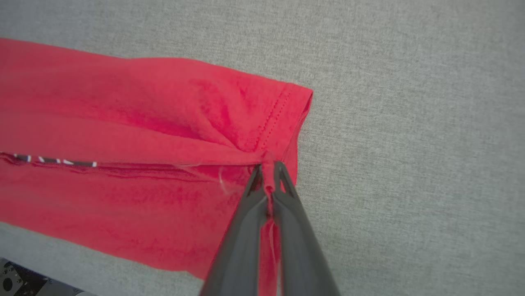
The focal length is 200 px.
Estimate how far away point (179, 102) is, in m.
0.126
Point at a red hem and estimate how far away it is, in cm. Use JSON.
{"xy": [283, 119], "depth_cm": 12.6}
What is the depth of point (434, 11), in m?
0.141
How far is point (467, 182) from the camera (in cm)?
12.8
